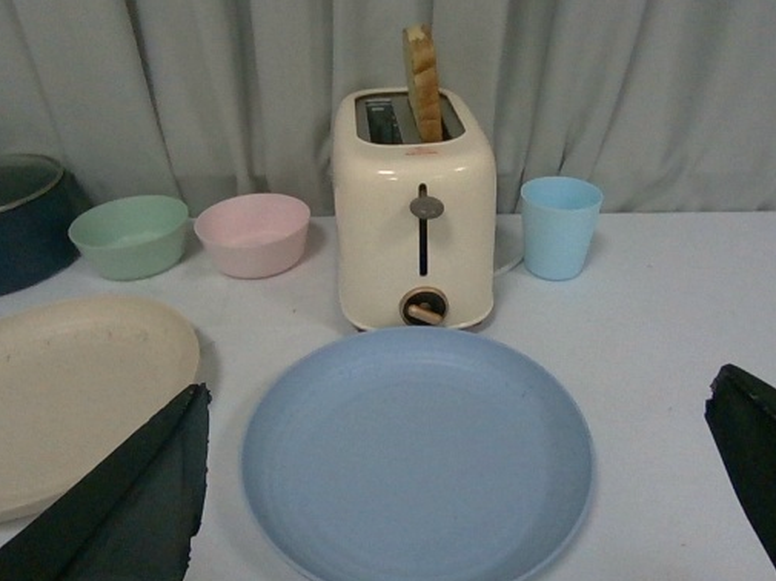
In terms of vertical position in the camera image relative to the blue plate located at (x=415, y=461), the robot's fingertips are further up.
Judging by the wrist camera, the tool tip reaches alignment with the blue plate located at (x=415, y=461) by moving down.
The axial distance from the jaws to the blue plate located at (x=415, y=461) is 20.7 cm.
